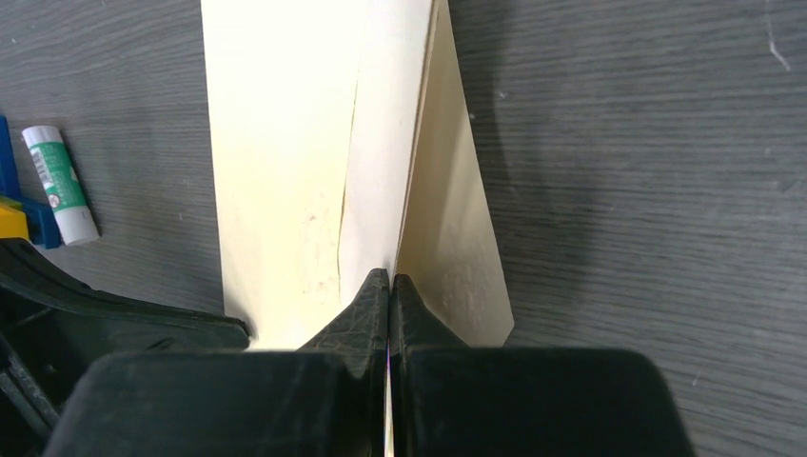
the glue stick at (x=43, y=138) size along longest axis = 8.4 cm
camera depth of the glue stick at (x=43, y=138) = 27.4 cm
